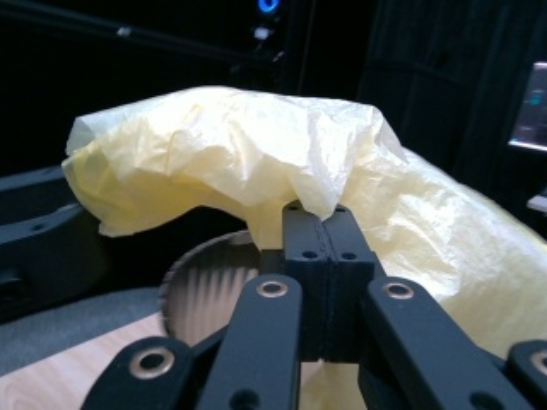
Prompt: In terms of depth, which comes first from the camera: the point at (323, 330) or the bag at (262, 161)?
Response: point at (323, 330)

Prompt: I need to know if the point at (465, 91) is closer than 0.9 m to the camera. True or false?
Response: false

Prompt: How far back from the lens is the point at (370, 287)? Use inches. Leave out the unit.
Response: 3.0

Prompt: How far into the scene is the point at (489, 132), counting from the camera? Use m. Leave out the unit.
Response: 1.830

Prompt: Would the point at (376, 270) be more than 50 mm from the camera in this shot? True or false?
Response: true

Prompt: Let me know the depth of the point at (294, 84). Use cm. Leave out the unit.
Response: 147.1

